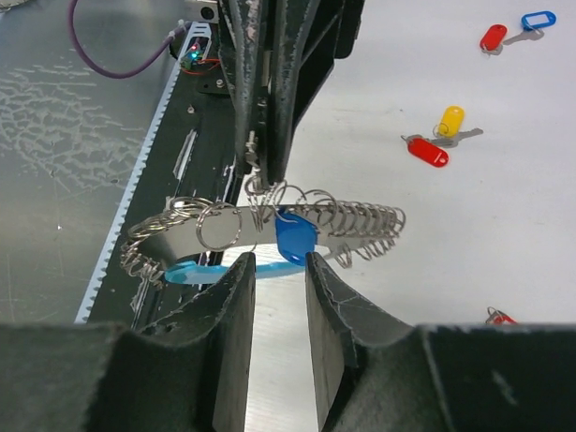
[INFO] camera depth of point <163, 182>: 0.440 m
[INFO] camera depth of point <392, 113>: 0.453 m
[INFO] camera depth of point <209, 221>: 0.159 m
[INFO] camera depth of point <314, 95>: 0.156 m
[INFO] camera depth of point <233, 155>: 0.447 m
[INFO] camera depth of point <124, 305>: 0.384 m
